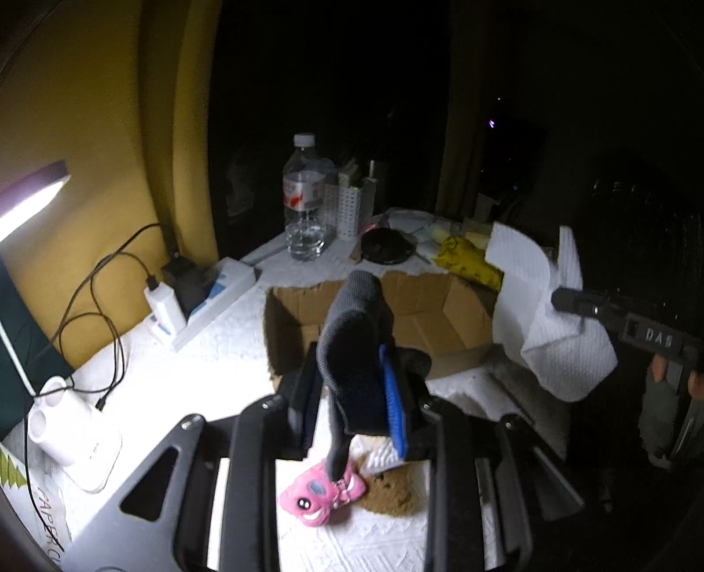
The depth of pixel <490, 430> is 6.7 cm.
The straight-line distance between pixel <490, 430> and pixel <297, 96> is 60.8 cm.
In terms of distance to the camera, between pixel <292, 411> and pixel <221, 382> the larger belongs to pixel <221, 382>.
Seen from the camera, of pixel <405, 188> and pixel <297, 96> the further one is pixel <405, 188>.
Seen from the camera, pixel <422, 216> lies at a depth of 58.5 cm.
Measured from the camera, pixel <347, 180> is 47.8 cm away.
